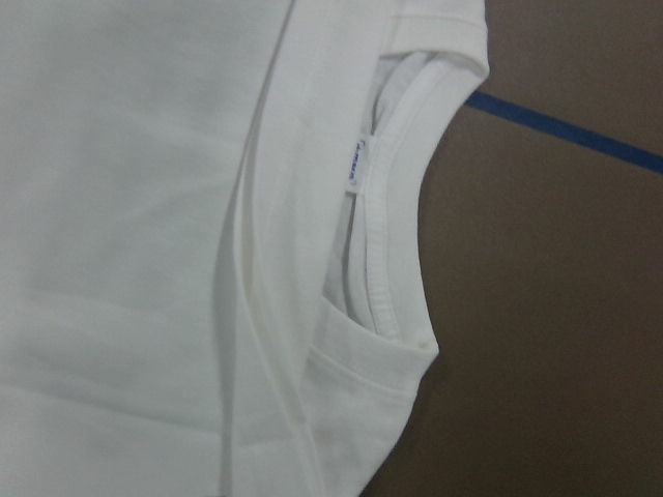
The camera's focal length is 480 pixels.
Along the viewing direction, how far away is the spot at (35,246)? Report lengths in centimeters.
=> 19.8 centimeters.
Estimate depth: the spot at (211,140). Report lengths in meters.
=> 0.219 meters.
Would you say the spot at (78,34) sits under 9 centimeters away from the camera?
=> No.
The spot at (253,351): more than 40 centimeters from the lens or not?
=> No.
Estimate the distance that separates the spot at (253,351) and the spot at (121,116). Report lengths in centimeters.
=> 11.9 centimeters.
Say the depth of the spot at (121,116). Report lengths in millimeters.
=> 213 millimeters.
